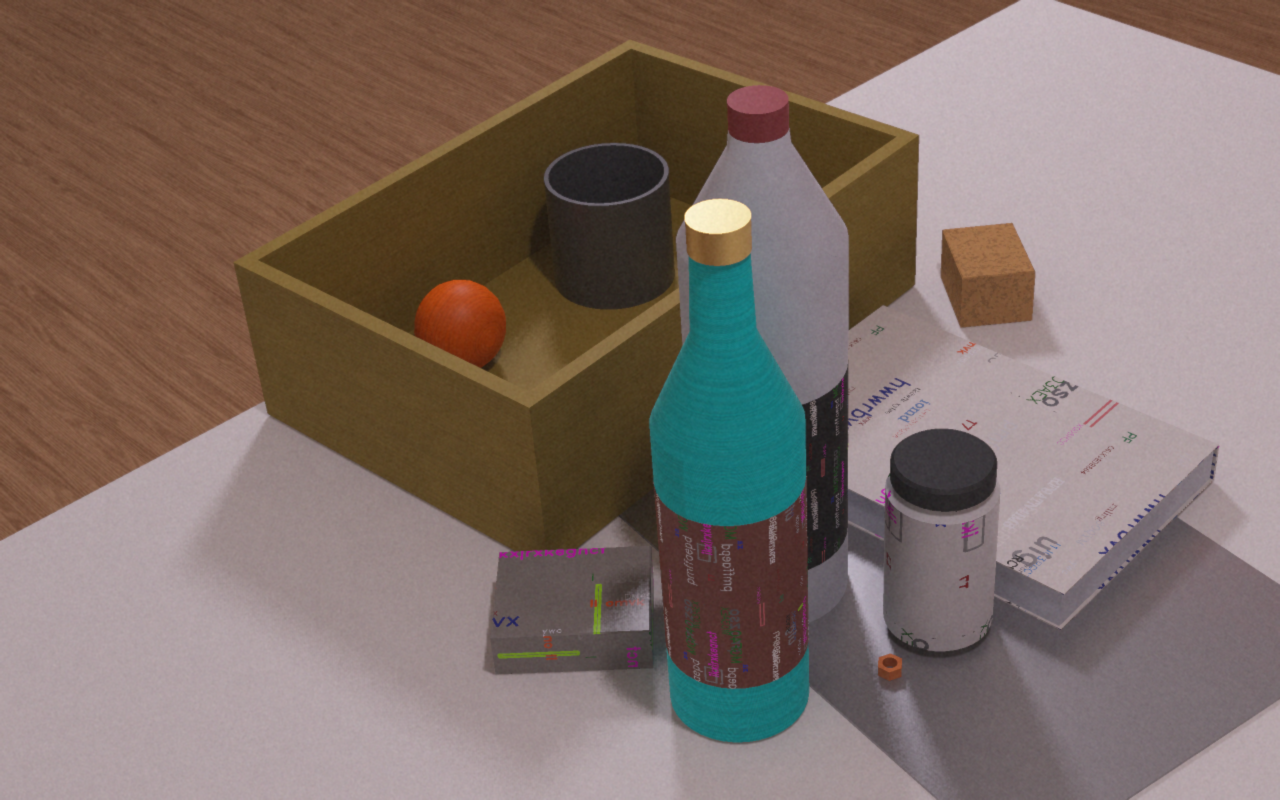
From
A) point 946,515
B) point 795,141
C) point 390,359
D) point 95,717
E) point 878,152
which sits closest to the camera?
point 946,515

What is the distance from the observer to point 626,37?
3171 millimetres

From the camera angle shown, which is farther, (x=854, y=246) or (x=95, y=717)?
(x=854, y=246)

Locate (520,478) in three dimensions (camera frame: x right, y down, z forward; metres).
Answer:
(-0.069, 0.045, 1.098)

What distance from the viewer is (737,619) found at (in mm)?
953

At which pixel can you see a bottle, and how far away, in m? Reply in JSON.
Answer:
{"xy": [731, 502], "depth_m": 0.908}

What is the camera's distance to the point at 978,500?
38.89 inches

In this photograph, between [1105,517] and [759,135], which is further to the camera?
[1105,517]

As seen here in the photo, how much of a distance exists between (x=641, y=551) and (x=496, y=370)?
245 mm

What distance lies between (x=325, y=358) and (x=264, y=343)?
6.5 centimetres

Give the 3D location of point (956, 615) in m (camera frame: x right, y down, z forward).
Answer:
(0.171, 0.117, 1.027)

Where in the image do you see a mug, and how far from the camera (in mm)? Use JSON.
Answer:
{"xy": [610, 235], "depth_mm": 1305}

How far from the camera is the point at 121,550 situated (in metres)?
1.17

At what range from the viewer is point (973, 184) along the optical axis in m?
1.46

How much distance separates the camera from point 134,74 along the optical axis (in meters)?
3.18

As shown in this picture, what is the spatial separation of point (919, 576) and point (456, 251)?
0.47 metres

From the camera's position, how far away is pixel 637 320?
1.12 metres

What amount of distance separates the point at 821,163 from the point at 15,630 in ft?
2.03

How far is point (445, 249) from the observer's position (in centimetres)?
133.2
